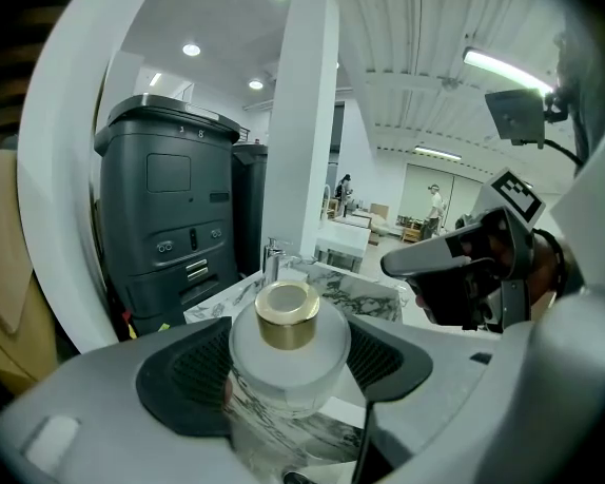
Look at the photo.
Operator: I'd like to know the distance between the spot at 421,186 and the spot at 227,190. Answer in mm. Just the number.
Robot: 6369
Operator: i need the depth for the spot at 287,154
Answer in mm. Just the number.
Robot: 670
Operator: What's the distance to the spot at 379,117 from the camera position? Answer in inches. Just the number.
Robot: 112.7
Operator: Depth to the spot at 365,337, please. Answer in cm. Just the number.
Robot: 6.6
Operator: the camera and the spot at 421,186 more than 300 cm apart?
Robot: Yes.
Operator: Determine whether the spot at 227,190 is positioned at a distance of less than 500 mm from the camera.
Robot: No.
